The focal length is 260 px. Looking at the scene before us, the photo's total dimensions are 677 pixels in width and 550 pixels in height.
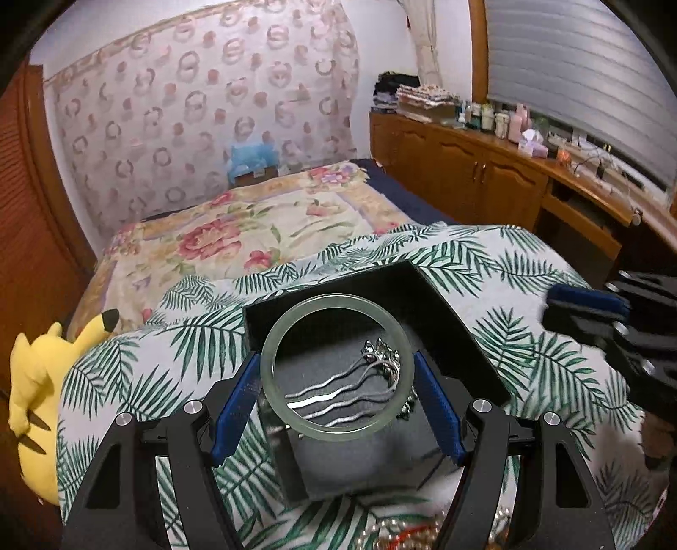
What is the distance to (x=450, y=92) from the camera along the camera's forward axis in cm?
123.1

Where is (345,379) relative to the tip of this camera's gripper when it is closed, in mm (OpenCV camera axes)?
(6, 33, 55)

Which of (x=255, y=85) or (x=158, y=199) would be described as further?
(x=158, y=199)

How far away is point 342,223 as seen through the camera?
2.897 feet

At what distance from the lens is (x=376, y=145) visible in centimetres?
188.5

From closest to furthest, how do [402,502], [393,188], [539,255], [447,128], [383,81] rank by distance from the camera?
[402,502] → [539,255] → [393,188] → [447,128] → [383,81]

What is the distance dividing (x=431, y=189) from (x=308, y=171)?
2.630 ft

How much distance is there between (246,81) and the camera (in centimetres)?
128.1

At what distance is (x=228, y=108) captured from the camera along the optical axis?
1367 millimetres

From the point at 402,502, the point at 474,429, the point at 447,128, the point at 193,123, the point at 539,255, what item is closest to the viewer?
the point at 474,429

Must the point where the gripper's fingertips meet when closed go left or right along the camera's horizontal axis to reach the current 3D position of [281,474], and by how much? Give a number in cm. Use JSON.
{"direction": "left", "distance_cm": 2.6}

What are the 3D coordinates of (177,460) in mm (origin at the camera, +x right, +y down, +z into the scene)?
(-44, 47, 49)

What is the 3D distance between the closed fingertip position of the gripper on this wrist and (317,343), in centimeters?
7.7

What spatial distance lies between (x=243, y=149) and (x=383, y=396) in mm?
1931

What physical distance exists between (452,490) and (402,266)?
167 millimetres

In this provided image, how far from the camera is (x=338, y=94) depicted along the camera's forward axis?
5.085 ft

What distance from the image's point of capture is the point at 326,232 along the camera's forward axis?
84.6 cm

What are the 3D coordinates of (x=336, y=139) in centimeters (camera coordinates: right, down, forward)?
(-1.4, -115.7, 179.0)

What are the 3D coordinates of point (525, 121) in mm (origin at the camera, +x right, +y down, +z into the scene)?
(977, -869, 877)

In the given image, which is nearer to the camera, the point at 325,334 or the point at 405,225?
the point at 325,334

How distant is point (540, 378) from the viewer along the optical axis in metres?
0.165

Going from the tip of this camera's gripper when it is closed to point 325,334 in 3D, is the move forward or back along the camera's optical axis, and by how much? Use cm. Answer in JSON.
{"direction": "forward", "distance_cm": 7.5}

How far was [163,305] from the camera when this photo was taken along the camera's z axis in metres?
0.532

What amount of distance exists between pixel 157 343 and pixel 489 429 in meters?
0.277

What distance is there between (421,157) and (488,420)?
174.4cm

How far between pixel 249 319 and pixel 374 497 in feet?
0.474

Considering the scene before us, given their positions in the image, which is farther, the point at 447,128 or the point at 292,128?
the point at 292,128
